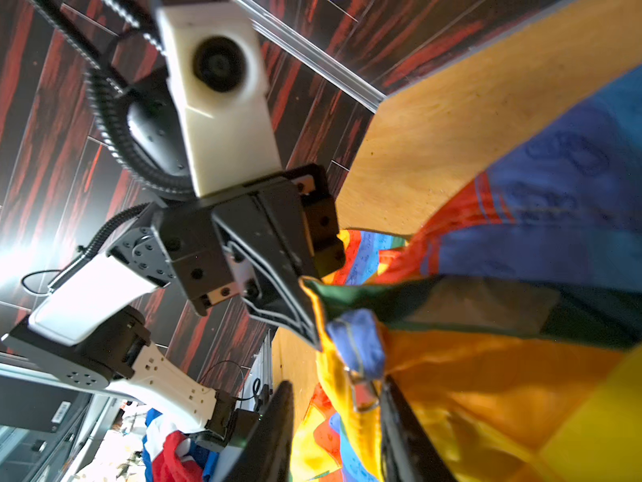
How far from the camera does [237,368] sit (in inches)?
35.19

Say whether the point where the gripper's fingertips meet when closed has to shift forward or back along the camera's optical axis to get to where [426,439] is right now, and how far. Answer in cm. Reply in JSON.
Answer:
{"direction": "back", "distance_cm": 3.0}

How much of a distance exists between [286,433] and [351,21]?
2.021 ft

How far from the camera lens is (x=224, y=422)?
0.532 meters

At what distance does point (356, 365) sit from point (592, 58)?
30.6cm

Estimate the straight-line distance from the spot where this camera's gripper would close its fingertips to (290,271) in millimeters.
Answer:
44

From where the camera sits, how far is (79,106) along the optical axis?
2.042ft

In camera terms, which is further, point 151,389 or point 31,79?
point 31,79

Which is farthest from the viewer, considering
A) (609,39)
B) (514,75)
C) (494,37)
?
(494,37)

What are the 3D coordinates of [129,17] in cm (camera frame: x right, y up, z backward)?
(-9.4, 10.2, -13.3)

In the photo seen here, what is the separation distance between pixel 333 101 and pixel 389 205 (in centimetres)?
44.2

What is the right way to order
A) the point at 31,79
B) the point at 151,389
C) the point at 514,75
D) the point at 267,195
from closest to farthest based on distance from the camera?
1. the point at 267,195
2. the point at 514,75
3. the point at 151,389
4. the point at 31,79

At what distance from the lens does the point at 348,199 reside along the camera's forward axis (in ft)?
2.127

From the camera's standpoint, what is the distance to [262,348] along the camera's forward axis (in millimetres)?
860

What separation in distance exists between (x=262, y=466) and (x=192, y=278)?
0.107m

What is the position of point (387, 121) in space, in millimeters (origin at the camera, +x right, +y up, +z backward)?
(149, 248, -594)

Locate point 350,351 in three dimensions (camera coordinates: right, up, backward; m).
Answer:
(0.009, -0.031, -0.082)

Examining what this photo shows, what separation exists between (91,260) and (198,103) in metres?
0.246

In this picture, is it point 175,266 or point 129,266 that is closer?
point 175,266

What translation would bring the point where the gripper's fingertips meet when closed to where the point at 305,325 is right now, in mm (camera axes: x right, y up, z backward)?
(-9, 19, -10)

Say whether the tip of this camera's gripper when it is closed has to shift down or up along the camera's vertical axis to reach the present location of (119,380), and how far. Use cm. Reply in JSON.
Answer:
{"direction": "down", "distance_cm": 13.2}

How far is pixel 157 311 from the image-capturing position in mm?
791

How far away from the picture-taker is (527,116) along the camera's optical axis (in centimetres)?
25.3

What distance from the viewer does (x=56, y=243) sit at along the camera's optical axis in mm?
675

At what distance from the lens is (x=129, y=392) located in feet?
1.337

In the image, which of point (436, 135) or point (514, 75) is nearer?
point (514, 75)

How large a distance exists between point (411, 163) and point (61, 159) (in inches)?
30.70
